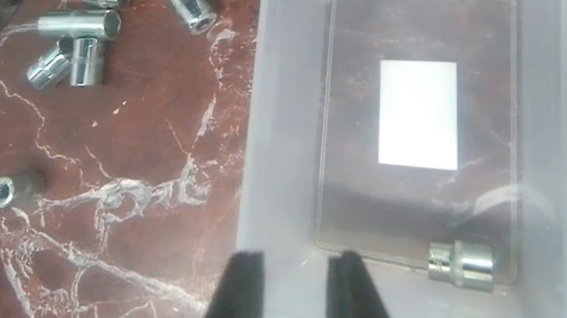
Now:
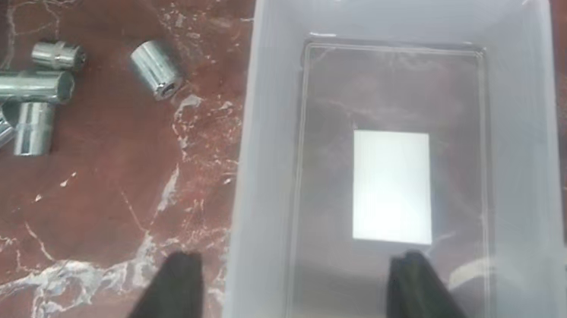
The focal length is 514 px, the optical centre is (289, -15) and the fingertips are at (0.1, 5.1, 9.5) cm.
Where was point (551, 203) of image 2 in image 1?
out of view
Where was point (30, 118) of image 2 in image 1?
[83, 53]
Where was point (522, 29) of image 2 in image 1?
out of view
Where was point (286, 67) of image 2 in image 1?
[310, 0]
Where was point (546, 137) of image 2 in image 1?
[562, 64]
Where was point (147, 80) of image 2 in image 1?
[184, 16]
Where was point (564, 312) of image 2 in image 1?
out of view
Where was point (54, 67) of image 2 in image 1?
[101, 6]
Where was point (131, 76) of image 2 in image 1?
[169, 13]
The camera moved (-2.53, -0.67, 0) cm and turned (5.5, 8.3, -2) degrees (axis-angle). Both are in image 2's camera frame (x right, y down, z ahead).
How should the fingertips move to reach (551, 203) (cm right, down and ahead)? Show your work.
Match in image 1: out of view, so can't triangulate
Depth ≈ 16.8 cm
Right of the camera ≈ 8.6 cm
Down from the camera ≈ 6.7 cm
From the fingertips = (right, down, depth) - fingertips = (8.6, 6.7, 16.8) - (0.1, 5.1, 9.5) = (8.5, 1.6, 7.3) cm
Between the fingers? no
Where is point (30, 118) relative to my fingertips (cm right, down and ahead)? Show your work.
Match in image 1: (83, 53)
Lens distortion: small
Corrected for the turn = (83, 53) rotated by (-5.5, -8.3, 2) degrees = (-18, 102)
Disparity in x = -18 - 30 = -48 px
Pixels from centre = -18 - 289 = -307 px
Depth = (focal length * move right - pixels from centre * move ahead) / disparity = (514 * (-2.53) - (-307) * 0) / (-48) = (-1300.42 - 0) / (-48) = -1300.42 / (-48) = 27.1 cm
Right of the camera ≈ -13.6 cm
Down from the camera ≈ 6.6 cm
From the fingertips = (right, down, depth) - fingertips = (-13.6, 6.6, 27.1) - (0.1, 5.1, 9.5) = (-13.7, 1.5, 17.6) cm
Between the fingers? no
